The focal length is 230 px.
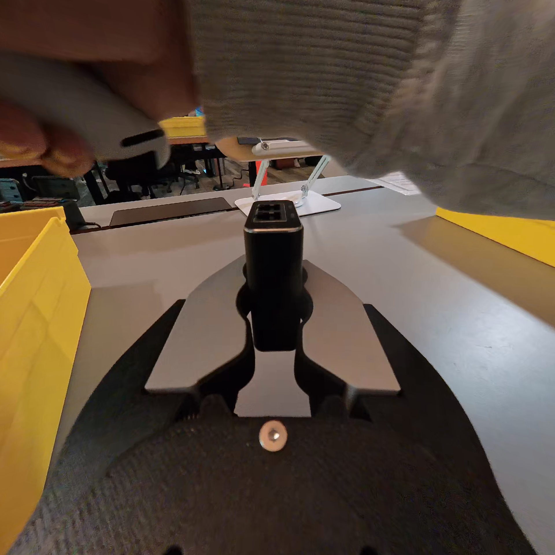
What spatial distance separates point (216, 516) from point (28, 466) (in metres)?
0.174

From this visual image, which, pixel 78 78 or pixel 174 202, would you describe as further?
pixel 174 202

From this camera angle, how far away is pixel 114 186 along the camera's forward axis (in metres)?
2.942

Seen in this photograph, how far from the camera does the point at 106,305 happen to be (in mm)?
277

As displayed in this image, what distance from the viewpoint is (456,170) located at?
0.095 m

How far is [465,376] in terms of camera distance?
201 millimetres

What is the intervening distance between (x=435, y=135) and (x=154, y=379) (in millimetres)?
126

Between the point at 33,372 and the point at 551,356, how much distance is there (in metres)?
0.418

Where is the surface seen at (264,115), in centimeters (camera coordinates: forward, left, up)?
(8.7, 0.5, 6.0)

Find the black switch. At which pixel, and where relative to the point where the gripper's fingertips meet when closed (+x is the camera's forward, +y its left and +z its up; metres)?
[273, 270], offset (-0.057, 0.000, -0.007)

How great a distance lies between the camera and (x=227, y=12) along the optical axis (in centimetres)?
6.5

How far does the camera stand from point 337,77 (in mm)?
77

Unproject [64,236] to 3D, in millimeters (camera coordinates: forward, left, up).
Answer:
(245, 224, 43)

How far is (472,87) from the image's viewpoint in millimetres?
76

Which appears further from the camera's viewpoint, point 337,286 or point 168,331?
point 337,286

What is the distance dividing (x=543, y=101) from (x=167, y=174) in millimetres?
2501

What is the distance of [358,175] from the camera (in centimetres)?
11.4
